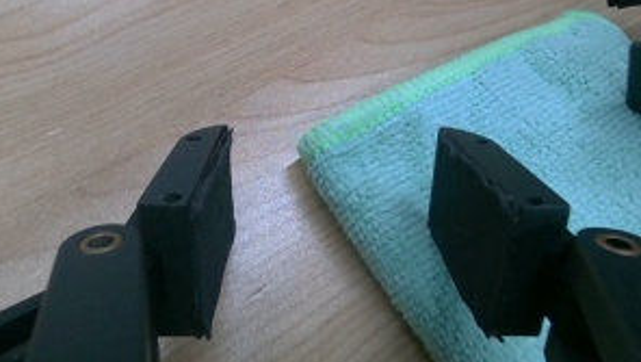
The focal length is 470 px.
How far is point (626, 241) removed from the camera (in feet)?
0.232

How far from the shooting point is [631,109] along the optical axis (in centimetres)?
13.1

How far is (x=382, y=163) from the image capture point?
0.352 ft

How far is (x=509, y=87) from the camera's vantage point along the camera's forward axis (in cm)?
12.9

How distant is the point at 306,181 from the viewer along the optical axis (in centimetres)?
12.5

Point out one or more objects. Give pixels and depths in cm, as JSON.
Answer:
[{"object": "cloth", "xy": [559, 128], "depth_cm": 12.6}]

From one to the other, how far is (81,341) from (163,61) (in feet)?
0.310

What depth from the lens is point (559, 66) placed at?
137 mm

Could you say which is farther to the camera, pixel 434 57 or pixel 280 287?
pixel 434 57

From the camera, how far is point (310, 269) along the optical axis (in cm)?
11.5

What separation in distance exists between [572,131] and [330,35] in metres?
0.075

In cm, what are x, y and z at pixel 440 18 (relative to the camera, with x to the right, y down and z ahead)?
(4.1, -5.6, 16.1)

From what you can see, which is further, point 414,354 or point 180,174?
point 414,354

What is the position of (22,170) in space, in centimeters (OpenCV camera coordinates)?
(-7.1, -0.3, 10.9)

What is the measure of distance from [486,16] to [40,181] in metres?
0.149

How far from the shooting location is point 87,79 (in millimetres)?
123

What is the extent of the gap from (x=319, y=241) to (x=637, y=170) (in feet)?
0.280

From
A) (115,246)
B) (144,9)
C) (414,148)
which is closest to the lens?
(115,246)
